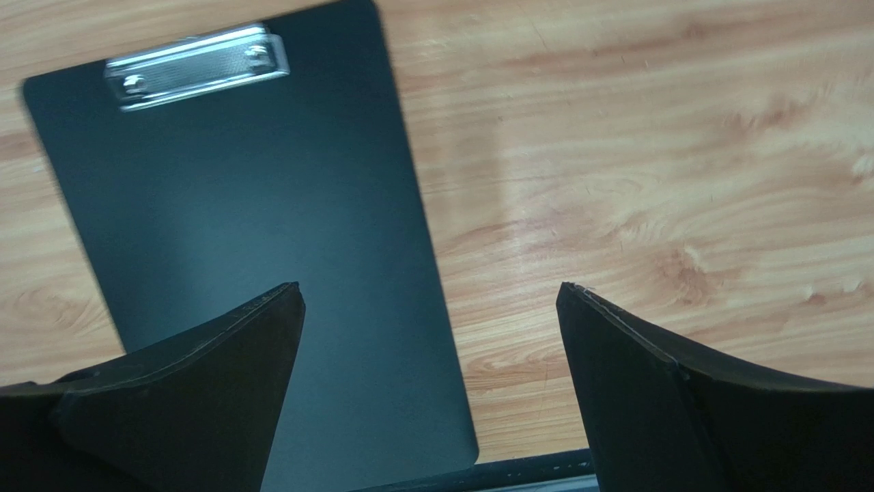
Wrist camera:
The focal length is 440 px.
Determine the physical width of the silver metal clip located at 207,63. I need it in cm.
Just about 3 cm.
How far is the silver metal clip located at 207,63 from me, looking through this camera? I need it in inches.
Somewhere near 10 in.
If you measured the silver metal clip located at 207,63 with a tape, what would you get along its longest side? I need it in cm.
It measures roughly 11 cm.
